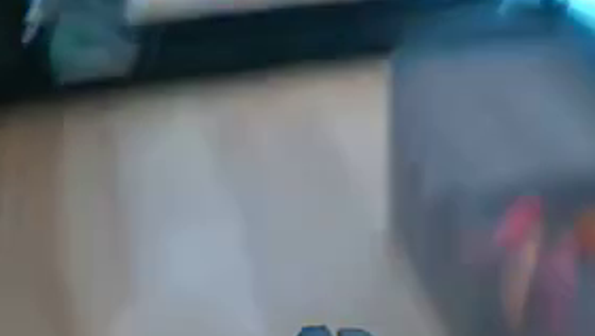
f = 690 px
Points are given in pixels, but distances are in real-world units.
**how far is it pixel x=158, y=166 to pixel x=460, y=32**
23.5 centimetres

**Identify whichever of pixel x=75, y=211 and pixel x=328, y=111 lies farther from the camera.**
pixel x=328, y=111

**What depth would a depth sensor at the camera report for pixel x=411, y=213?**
30.1 centimetres

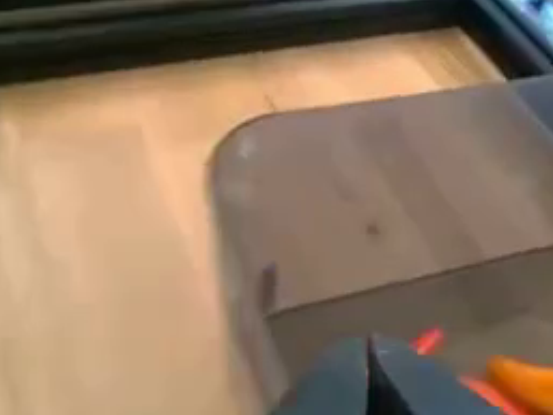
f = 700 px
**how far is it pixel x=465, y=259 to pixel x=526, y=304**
2.8 centimetres

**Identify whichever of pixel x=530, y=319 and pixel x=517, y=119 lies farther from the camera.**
pixel x=517, y=119

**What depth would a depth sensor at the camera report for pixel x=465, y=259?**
26.1 centimetres

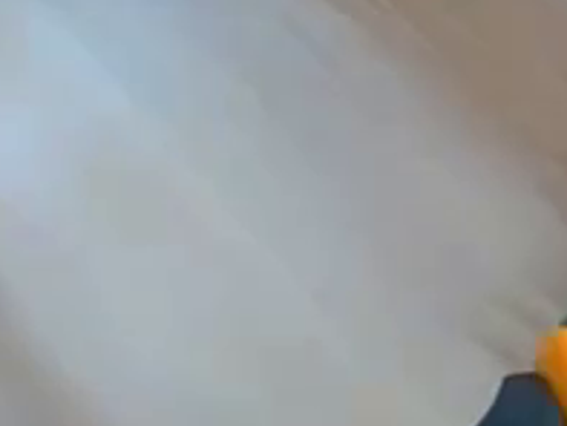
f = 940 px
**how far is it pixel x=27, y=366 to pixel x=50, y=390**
0.6 centimetres

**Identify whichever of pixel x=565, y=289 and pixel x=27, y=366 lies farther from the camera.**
pixel x=27, y=366

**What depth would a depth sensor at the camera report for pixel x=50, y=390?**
15.5 centimetres

